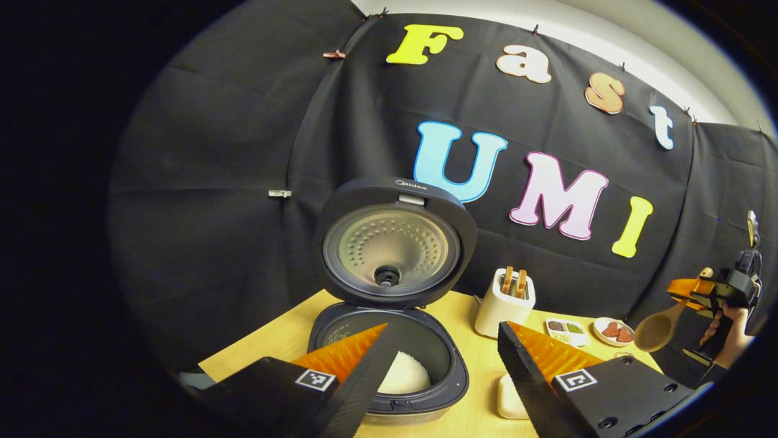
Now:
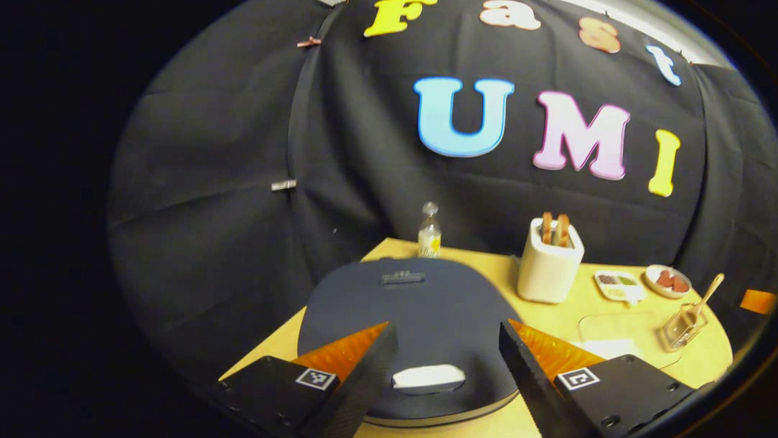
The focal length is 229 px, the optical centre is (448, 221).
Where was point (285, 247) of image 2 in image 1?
[267, 251]
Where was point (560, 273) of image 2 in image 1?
[514, 316]
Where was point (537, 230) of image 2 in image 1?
[499, 279]
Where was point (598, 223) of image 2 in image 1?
[557, 276]
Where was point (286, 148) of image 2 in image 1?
[289, 158]
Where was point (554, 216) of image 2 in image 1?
[515, 270]
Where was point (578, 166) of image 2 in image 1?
[548, 225]
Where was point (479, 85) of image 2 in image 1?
[476, 136]
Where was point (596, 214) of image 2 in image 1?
[557, 268]
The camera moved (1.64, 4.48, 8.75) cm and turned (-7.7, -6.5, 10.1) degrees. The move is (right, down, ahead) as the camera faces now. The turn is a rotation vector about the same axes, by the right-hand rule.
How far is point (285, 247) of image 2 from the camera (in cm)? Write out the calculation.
Match in image 1: (267, 251)
Lens distortion: too large to triangulate
Depth by eye ≈ 75.8 cm
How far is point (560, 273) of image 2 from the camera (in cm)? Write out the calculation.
Match in image 1: (514, 316)
Lens distortion: too large to triangulate
Depth by eye ≈ 45.7 cm
